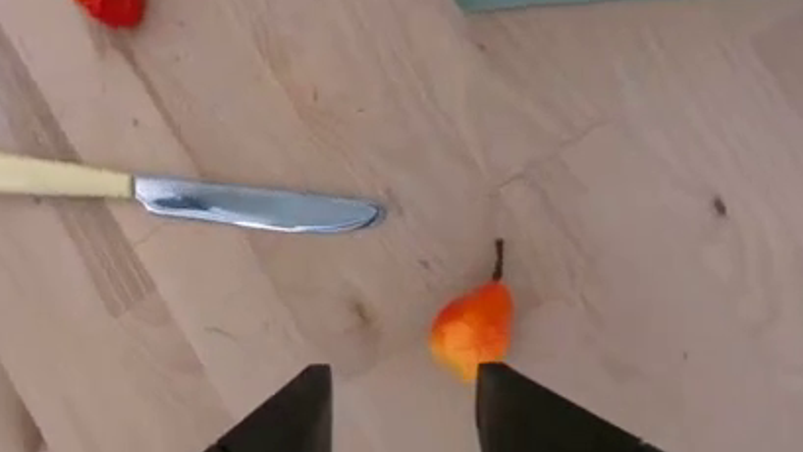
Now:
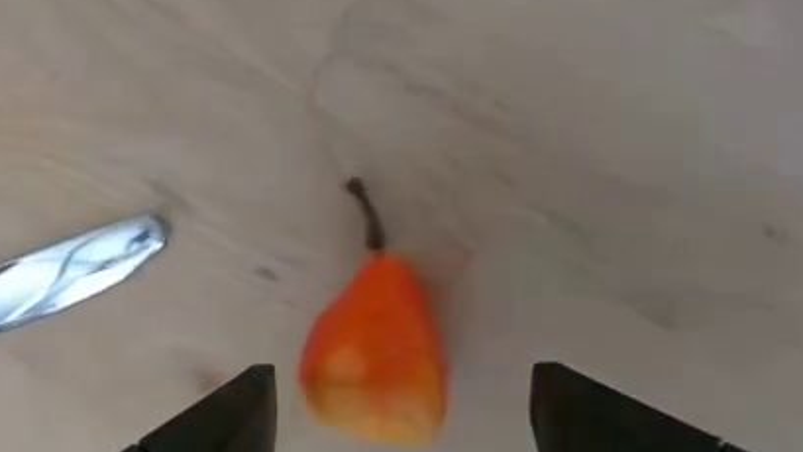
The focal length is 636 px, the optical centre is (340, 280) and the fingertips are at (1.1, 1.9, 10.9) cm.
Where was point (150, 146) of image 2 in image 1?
[395, 170]
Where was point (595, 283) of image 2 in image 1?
[594, 344]
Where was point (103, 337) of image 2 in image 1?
[310, 258]
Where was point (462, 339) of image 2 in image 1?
[519, 343]
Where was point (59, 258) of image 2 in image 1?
[304, 203]
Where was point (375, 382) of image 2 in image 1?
[477, 342]
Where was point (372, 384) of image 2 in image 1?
[470, 348]
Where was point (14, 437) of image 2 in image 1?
[213, 291]
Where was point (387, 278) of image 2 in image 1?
[496, 295]
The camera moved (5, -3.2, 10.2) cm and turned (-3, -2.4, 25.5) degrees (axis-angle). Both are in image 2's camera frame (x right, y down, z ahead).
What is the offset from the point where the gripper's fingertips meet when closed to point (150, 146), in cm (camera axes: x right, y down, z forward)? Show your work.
Same point in image 1: (395, 170)
Lens distortion: small
Without the rotation = (395, 170) rotated by (3, 2.4, -25.5) degrees = (361, 117)
Disparity in x = 361 - 150 = 211 px
Pixels from centre = 361 - 340 = 21 px
Depth = (focal length * move right - pixels from centre * move ahead) / disparity = (636 * 5 - 21 * 10.2) / 211 = (3180 - 214.2) / 211 = 2965.8 / 211 = 14.1 cm
Right of the camera = (x - centre x) * depth / focal length = (150 - 340) * 14.1 / 636 = -4.2 cm
Down from the camera = (y - centre y) * depth / focal length = (146 - 280) * 14.1 / 636 = -3.0 cm
From the fingertips = (right, down, depth) - fingertips = (-4.2, -3.0, 14.1) - (1.1, 1.9, 10.9) = (-5.3, -4.9, 3.2) cm
Between the fingers? no
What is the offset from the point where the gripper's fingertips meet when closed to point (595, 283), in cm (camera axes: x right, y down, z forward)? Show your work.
Same point in image 1: (594, 344)
Lens distortion: small
Without the rotation = (594, 344) rotated by (3, 2.4, -25.5) degrees = (620, 189)
Disparity in y = 189 - 283 = -94 px
Pixels from centre = 189 - 280 = -91 px
Depth = (focal length * move down - pixels from centre * move ahead) / disparity = (636 * (-3.2) - (-91) * 10.2) / (-94) = (-2035.2 - (-928.2)) / (-94) = -1107 / (-94) = 11.8 cm
Right of the camera = (x - centre x) * depth / focal length = (595 - 340) * 11.8 / 636 = 4.7 cm
Down from the camera = (y - centre y) * depth / focal length = (283 - 280) * 11.8 / 636 = 0.1 cm
From the fingertips = (right, down, depth) - fingertips = (4.7, 0.1, 11.8) - (1.1, 1.9, 10.9) = (3.6, -1.8, 0.9) cm
Between the fingers? maybe
